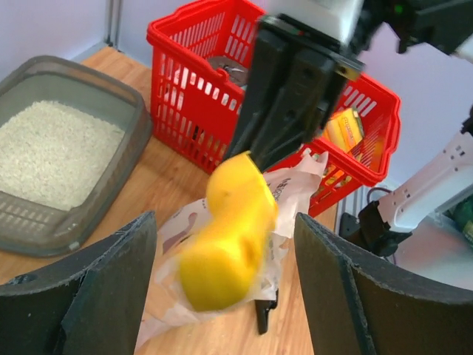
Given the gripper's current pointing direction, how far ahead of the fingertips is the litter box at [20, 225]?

13.6 cm from the fingertips.

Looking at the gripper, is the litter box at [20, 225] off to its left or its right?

Left for the litter box at [20, 225].

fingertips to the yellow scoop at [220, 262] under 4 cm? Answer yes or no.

no

